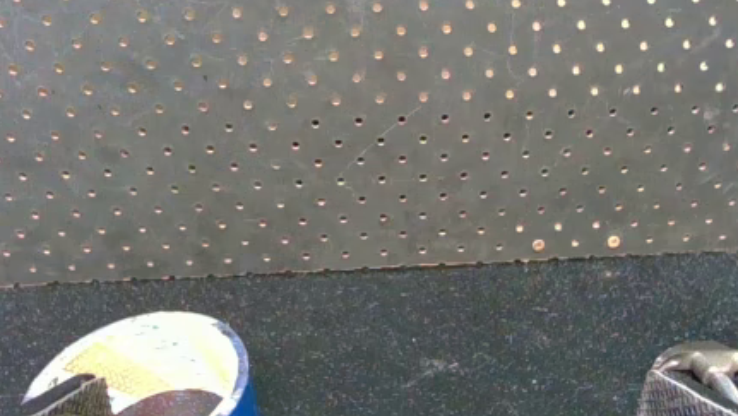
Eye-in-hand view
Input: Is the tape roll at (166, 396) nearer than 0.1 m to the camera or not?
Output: no
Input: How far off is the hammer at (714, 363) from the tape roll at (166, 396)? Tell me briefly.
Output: ~0.283 m
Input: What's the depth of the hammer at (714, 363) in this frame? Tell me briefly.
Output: About 0.283 m.
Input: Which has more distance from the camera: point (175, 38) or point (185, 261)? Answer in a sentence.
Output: It's point (185, 261).
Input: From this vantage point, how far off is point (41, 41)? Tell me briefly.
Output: Roughly 0.314 m from the viewpoint.
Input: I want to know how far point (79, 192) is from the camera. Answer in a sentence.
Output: It's roughly 0.352 m from the lens.
